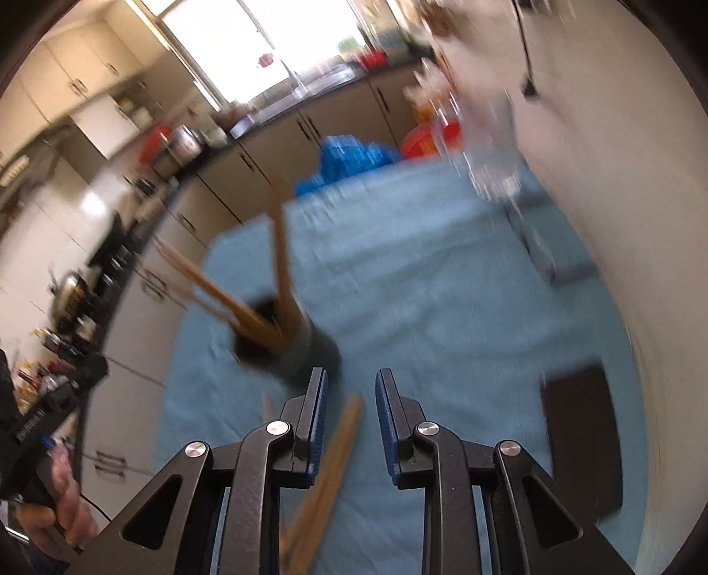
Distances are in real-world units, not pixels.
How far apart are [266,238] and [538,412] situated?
528 mm

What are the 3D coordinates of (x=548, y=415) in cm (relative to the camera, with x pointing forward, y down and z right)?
(18.2, 10.0, 18.1)

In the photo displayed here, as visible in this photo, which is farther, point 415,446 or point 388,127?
point 388,127

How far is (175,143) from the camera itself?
1.101 meters

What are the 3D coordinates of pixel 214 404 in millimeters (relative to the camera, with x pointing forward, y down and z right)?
(353, 148, -201)

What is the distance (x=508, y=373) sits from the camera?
0.742 feet

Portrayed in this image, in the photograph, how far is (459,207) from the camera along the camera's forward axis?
1.168 feet

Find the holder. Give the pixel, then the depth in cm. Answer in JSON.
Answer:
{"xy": [305, 354], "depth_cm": 24.6}

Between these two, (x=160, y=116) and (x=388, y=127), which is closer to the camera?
(x=388, y=127)

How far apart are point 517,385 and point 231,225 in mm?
1726

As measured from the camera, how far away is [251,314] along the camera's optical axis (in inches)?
10.11

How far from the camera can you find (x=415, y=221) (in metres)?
0.376

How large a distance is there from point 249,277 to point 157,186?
5.249ft

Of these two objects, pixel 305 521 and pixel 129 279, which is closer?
pixel 305 521

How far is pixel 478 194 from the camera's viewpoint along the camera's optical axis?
35.5 centimetres

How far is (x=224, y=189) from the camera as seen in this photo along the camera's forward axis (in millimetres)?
1416

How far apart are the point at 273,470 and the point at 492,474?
0.066 m

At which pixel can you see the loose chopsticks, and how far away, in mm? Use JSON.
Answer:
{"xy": [341, 438], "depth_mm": 255}

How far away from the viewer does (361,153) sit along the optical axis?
0.702 metres
